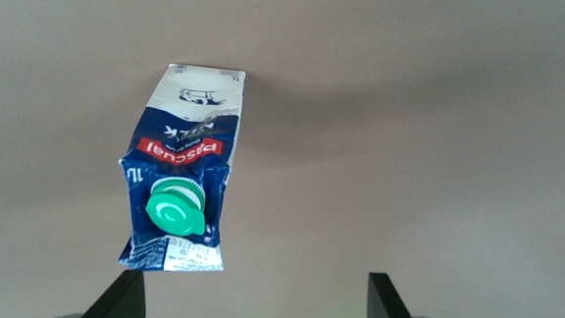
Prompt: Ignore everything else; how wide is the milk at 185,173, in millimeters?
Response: My estimate is 62 millimeters.

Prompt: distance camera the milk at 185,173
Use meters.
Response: Its depth is about 0.223 meters.

